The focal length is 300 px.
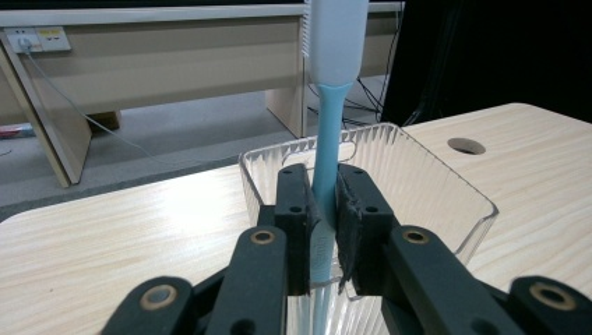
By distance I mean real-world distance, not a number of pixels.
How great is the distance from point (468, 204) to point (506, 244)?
149 millimetres

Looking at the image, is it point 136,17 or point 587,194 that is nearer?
point 587,194

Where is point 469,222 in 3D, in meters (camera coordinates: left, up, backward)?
(-0.094, -0.029, -0.162)

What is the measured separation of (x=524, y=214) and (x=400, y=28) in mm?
1172

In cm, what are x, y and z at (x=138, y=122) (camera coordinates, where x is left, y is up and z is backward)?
(101.7, 29.7, -195.5)

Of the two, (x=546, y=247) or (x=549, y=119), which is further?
(x=549, y=119)

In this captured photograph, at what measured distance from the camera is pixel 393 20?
61.76 inches

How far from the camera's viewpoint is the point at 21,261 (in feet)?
0.811

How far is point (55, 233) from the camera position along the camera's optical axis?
27.4 centimetres

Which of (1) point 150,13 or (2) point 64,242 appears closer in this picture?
(2) point 64,242

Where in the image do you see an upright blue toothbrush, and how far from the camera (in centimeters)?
[324,176], 9.1 centimeters

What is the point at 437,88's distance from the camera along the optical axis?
129.7 cm

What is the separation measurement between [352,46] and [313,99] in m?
1.965

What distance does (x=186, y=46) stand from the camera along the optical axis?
49.73 inches

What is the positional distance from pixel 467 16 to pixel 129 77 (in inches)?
53.46

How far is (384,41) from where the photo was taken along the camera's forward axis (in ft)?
5.315

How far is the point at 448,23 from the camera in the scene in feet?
3.885

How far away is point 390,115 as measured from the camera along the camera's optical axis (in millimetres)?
1480
